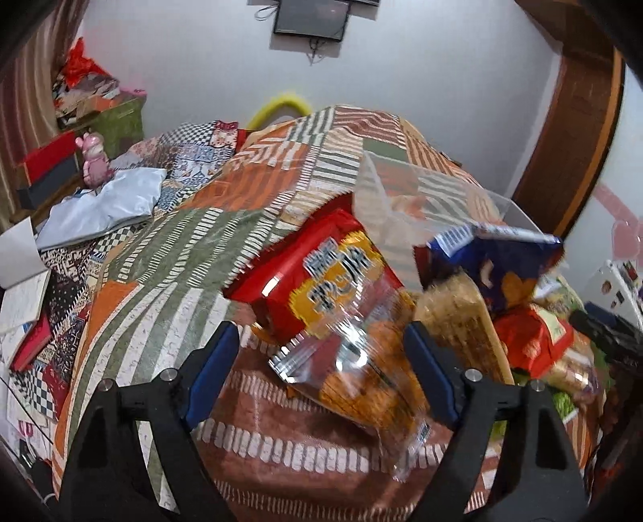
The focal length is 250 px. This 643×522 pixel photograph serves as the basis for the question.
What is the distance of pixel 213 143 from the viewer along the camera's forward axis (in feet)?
2.61

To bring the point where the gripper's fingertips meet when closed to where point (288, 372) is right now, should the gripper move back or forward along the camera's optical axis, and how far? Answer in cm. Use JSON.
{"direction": "back", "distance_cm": 3.4}

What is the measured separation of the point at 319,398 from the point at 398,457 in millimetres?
70

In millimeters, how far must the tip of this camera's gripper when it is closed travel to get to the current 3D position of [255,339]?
56

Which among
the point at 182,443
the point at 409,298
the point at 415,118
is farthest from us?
the point at 415,118

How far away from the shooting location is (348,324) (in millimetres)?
118

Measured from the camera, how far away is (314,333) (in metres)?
0.11

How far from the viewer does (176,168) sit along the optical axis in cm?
72.7

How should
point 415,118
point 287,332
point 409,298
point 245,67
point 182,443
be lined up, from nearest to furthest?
point 182,443, point 287,332, point 409,298, point 245,67, point 415,118

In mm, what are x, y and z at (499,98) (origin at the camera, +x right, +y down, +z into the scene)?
(1393, -1259, 1245)

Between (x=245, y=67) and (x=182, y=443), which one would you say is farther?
(x=245, y=67)

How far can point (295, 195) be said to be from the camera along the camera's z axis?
1.045 ft

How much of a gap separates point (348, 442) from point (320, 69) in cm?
162.6

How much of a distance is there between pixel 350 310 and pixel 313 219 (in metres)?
0.05

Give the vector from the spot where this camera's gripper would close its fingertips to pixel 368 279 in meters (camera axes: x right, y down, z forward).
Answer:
(0.025, -0.024, 0.003)

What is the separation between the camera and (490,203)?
30.7 cm

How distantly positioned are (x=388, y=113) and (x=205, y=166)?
64.6 centimetres

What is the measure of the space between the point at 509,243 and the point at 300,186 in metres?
0.32

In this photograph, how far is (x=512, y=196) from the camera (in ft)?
5.96

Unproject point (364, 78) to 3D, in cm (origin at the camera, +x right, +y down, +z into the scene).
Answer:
(26.3, -112.1, 121.7)

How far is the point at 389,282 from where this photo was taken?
0.454 feet

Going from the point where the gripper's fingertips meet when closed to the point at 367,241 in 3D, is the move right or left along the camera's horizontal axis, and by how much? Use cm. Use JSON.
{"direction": "right", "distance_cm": 2.6}

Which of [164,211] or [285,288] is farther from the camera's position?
[164,211]

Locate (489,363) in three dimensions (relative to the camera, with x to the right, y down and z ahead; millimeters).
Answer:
(88, 55, 99)

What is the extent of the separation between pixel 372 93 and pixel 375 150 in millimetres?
1159

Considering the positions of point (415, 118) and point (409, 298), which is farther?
point (415, 118)

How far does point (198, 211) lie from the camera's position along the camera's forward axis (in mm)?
262
